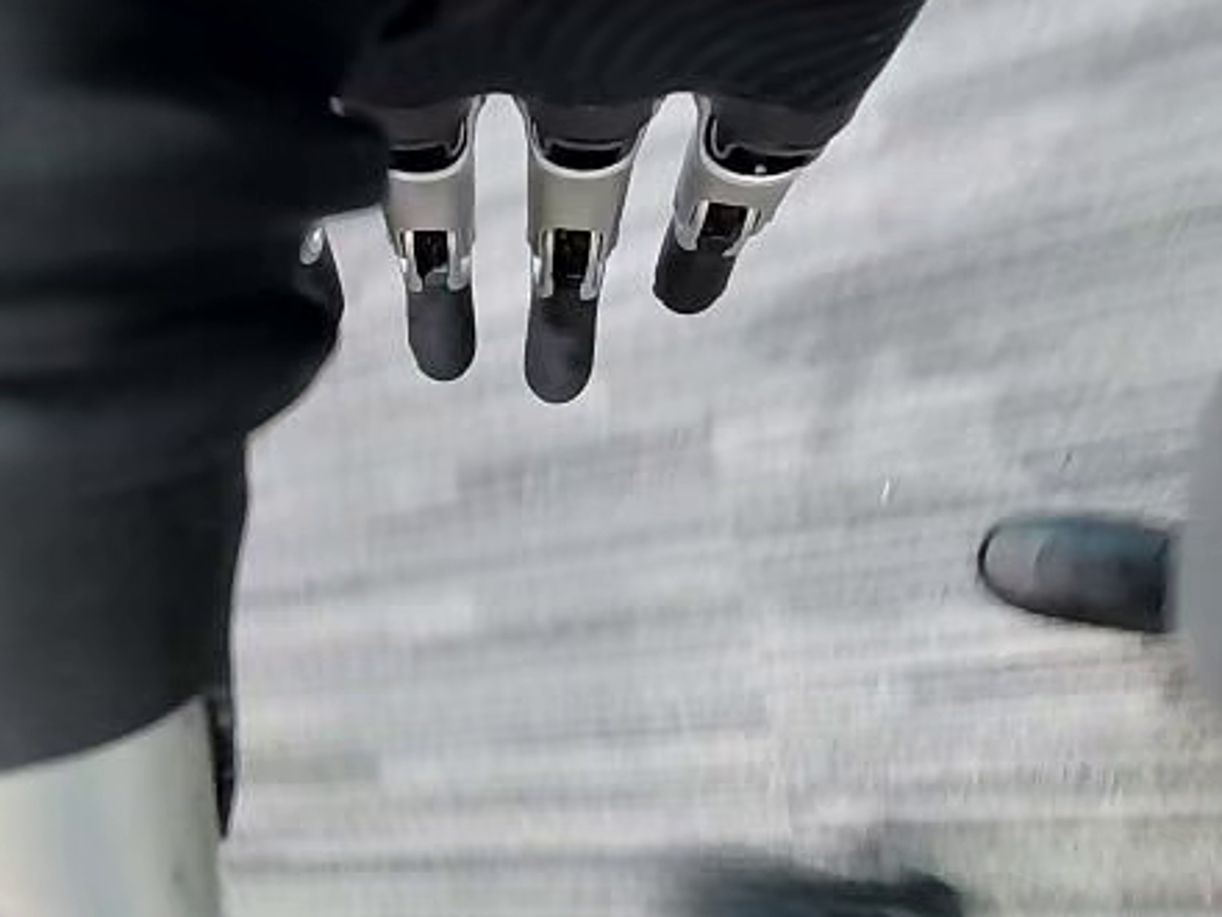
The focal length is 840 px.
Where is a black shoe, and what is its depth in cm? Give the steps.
Position in the image: (1087, 571)
Opposite edges: (1071, 621), (1078, 516)
Apparent size = √((1078 − 1071)² + (621 − 516)²) = 105 px
Actual size ≈ 6.2 cm
Depth = focal length × actual size / apparent size = 840 × 6.2 / 105 = 49.6 cm
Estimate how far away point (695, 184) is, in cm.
14.4
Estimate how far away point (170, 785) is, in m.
0.066
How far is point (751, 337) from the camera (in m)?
0.588
